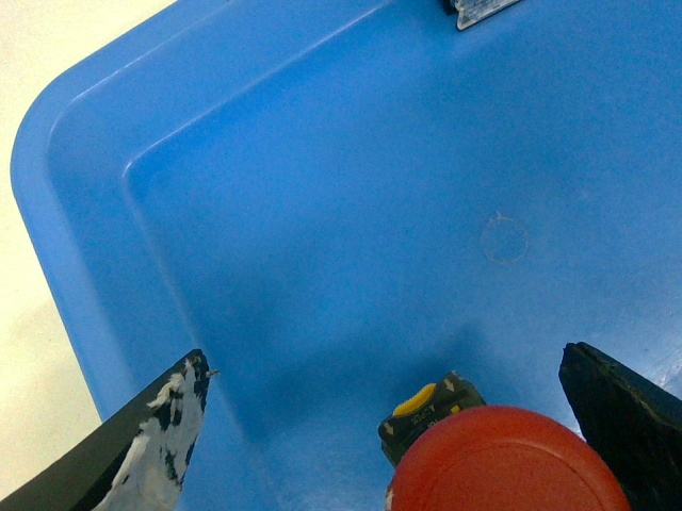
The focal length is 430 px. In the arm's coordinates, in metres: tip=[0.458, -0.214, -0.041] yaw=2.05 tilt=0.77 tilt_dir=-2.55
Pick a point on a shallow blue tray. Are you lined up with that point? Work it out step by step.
Shallow blue tray: pixel (319, 213)
Where the gripper would land if lowered straight down: (395, 365)
Error right in the image ≈ -0.024 m
Error up in the image ≈ 0.054 m
Image right, in the arm's axes = (cos(yaw), sin(yaw)) = (cos(2.05), sin(2.05)) = (-0.461, 0.887)
Image up, in the arm's axes = (-sin(yaw), cos(yaw)) = (-0.887, -0.461)
Move = error right · image right + error up · image up = -0.024 · (-0.461, 0.887) + 0.054 · (-0.887, -0.461) = (-0.037, -0.046) m
Goal = tip + move = (0.458, -0.214) + (-0.037, -0.046) = (0.421, -0.260) m
Distance to move = √((-0.037)² + (-0.046)²) = 0.059 m
Lined up (within 0.02 m)? 0.059 ≥ 0.02, so no
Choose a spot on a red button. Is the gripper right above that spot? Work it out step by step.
Red button: pixel (506, 465)
Where the gripper would land if lowered straight down: (395, 365)
Error right in the image ≈ 0.019 m
Error up in the image ≈ -0.016 m
Image right, in the arm's axes = (cos(yaw), sin(yaw)) = (cos(2.05), sin(2.05)) = (-0.461, 0.887)
Image up, in the arm's axes = (-sin(yaw), cos(yaw)) = (-0.887, -0.461)
Move = error right · image right + error up · image up = 0.019 · (-0.461, 0.887) + (-0.016) · (-0.887, -0.461) = (0.005, 0.024) m
Goal = tip + move = (0.458, -0.214) + (0.005, 0.024) = (0.463, -0.190) m
Distance to move = √(0.005² + 0.024²) = 0.025 m
Lined up (within 0.02 m)? 0.025 ≥ 0.02, so no
